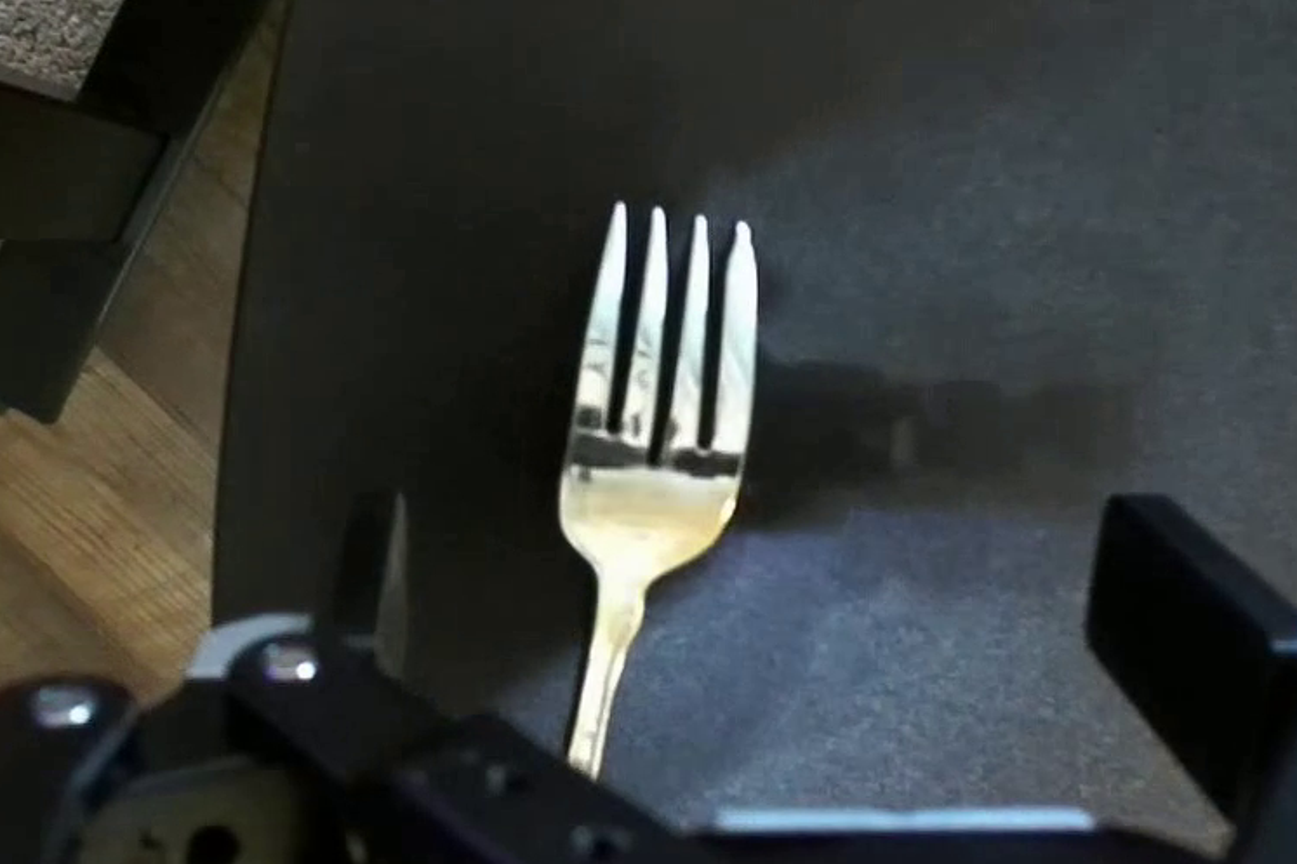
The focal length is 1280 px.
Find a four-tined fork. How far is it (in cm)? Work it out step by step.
Position in the image: (651, 499)
Endpoints: (560, 481), (734, 510)
Size in the image = √((734 - 560)² + (510 - 481)²) = 176 px
Actual size ≈ 2.6 cm
Depth = focal length × actual size / size in the image = 1280 × 2.6 / 176 = 18.9 cm
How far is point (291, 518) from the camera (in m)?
0.204
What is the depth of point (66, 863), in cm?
9.1
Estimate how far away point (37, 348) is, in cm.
93.1
